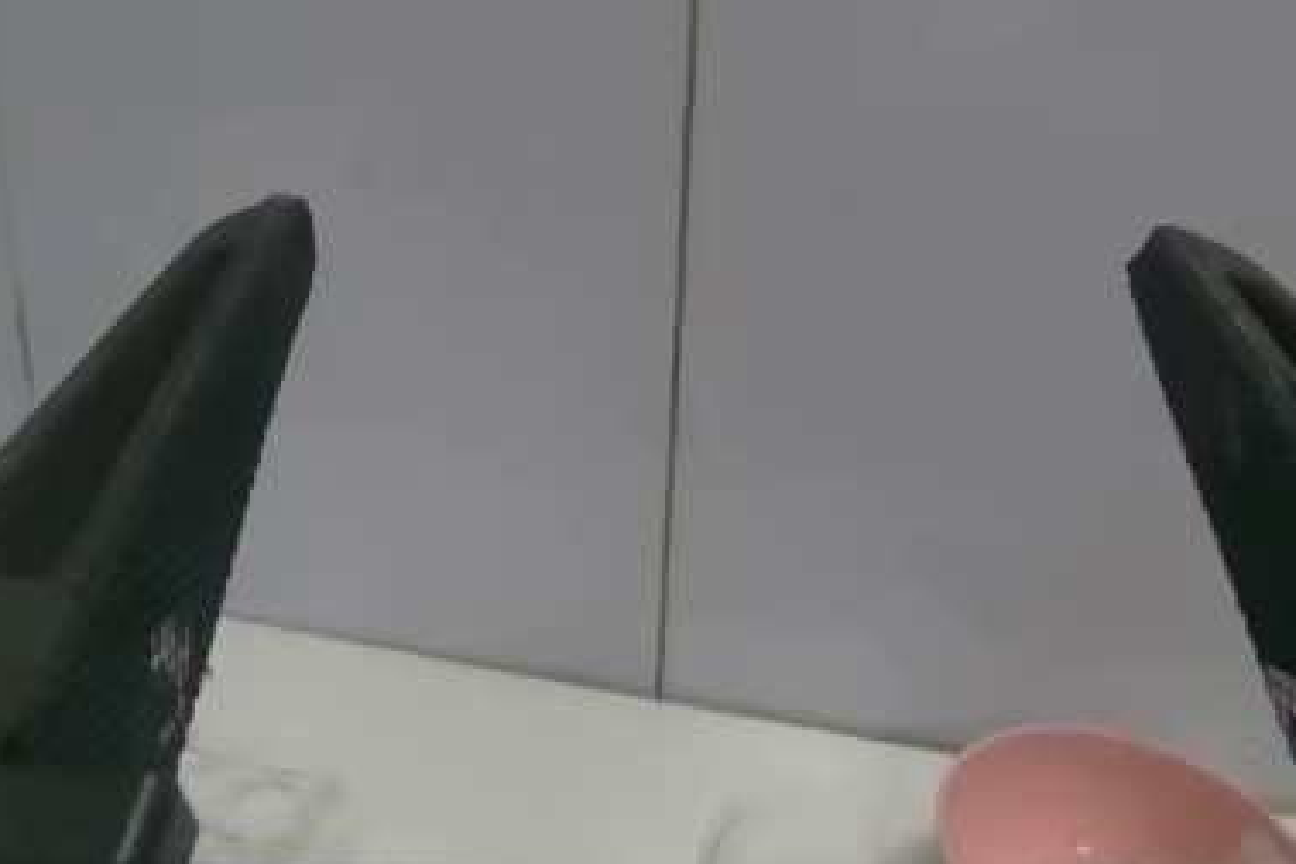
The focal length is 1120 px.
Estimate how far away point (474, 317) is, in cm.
59.0
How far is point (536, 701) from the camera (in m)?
0.636
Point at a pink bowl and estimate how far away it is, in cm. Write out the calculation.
Location: (1105, 828)
Edges: (937, 808), (1266, 814)
Apparent span = √((1266 − 937)² + (814 − 808)²) = 329 px
Actual span ≈ 13.8 cm
Depth = focal length × actual span ÷ apparent span = 1120 × 13.8 ÷ 329 = 47.0 cm
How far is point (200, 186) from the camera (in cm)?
60.4
